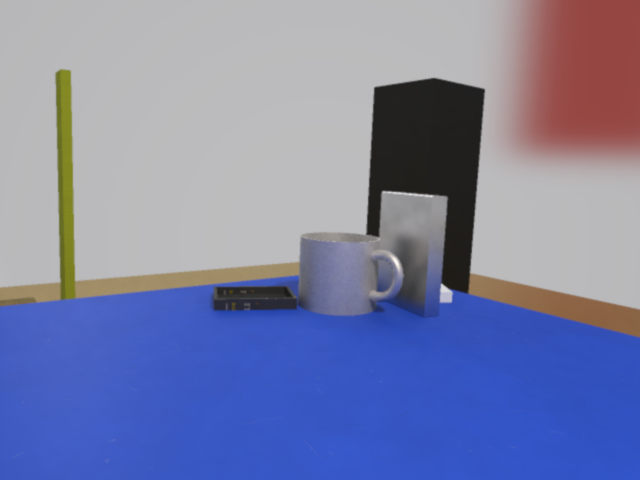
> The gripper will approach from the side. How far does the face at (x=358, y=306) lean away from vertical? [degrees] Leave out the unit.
0
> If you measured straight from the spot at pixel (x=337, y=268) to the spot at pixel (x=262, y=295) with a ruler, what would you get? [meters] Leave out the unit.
0.105
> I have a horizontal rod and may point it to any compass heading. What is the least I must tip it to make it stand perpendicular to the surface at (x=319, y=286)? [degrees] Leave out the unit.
0
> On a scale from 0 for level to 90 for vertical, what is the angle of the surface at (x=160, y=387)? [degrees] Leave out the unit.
0
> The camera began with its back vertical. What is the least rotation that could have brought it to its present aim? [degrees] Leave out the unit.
7
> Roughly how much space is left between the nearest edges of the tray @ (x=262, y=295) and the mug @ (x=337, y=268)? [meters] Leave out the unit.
0.005
